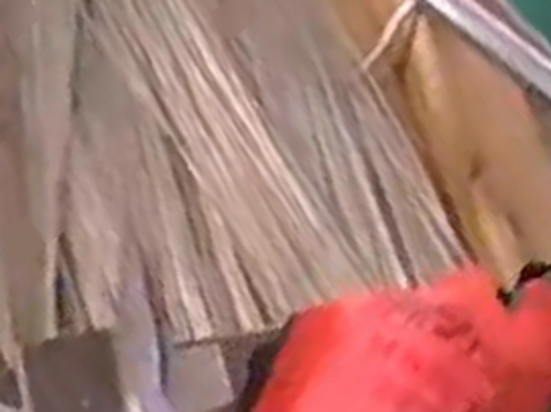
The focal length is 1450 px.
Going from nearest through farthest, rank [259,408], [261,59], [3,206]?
[259,408] → [3,206] → [261,59]

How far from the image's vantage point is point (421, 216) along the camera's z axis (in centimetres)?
61.4

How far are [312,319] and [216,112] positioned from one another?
18.7 cm

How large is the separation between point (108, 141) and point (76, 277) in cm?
6.9

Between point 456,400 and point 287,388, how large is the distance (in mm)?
54

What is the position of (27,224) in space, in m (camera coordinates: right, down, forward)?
(-0.101, 0.008, 0.587)

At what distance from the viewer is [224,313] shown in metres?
0.582

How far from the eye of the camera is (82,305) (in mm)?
573

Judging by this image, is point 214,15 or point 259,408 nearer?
point 259,408

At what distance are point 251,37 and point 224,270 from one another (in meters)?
0.120

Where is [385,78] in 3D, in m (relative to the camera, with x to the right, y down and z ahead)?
(0.050, -0.058, 0.663)

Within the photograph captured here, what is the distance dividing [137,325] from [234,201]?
2.87 inches

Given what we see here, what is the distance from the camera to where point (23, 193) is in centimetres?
59.5

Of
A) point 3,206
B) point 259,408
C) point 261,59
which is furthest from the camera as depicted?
point 261,59

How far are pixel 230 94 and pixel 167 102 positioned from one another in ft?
0.092

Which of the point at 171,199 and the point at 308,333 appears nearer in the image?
the point at 308,333

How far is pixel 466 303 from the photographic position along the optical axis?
0.454 meters

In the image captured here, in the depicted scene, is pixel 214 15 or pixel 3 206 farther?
pixel 214 15

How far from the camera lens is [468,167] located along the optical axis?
604 millimetres

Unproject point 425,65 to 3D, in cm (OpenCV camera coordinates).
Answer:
(6.5, -6.1, 63.8)

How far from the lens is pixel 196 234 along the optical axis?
601 mm

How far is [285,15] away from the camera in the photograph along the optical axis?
2.184 feet

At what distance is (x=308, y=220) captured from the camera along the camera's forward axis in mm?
606
